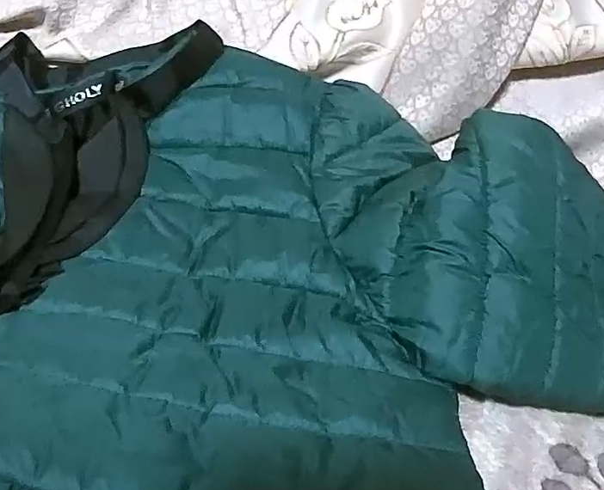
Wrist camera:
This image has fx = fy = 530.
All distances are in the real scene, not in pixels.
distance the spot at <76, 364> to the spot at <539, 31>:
42.4 centimetres
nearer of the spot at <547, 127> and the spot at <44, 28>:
The spot at <547, 127>
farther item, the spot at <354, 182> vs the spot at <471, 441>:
The spot at <354, 182>
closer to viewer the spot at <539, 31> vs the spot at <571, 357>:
The spot at <571, 357>
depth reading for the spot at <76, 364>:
18.2 centimetres
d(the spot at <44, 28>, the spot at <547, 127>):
38.3 centimetres
